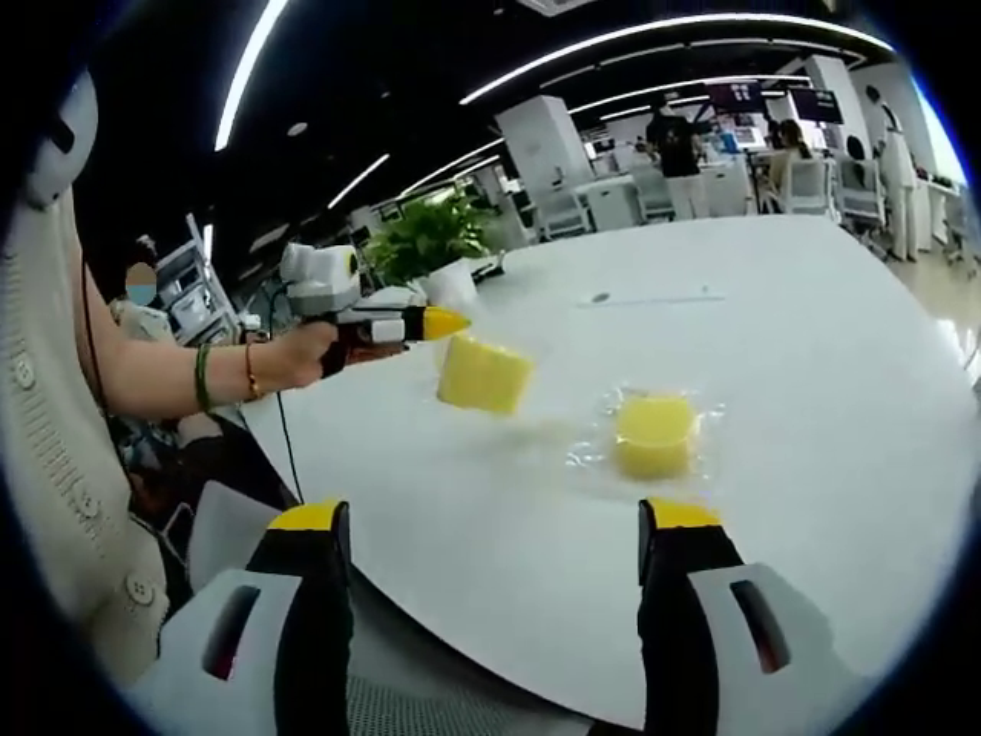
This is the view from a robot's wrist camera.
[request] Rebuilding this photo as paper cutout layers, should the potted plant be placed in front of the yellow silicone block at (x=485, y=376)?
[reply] no
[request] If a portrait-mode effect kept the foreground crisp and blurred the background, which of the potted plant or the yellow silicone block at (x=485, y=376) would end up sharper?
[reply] the yellow silicone block
